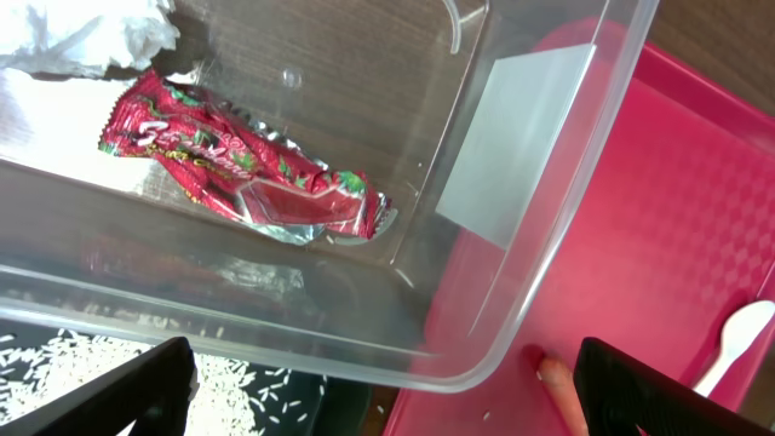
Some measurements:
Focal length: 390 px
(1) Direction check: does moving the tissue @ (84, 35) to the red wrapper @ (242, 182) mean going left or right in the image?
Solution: right
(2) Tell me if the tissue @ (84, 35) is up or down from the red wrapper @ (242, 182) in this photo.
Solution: up
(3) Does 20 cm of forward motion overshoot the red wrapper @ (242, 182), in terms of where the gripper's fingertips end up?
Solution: yes
